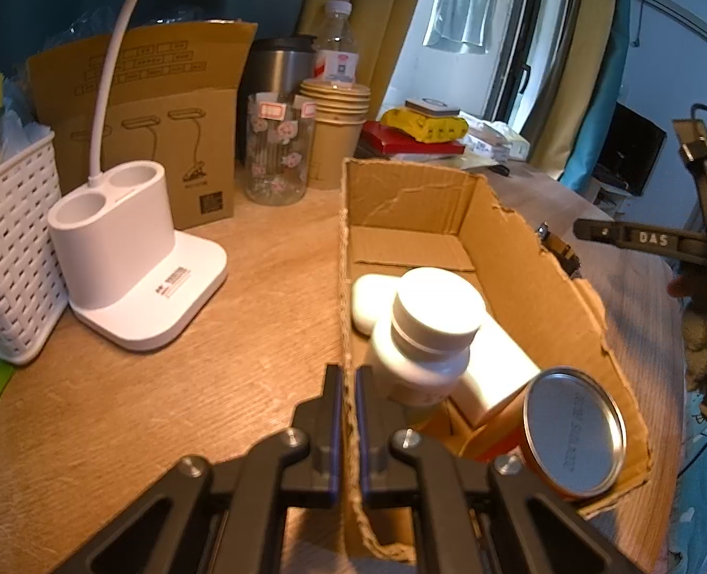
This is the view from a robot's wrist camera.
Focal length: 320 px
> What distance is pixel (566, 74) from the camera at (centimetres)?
79.8 centimetres
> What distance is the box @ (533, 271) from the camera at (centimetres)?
18.7 centimetres
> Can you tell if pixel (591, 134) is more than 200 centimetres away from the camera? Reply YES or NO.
NO
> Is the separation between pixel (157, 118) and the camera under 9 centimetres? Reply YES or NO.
NO
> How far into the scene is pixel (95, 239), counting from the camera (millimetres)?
135 millimetres
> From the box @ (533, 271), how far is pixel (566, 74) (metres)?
1.194 metres
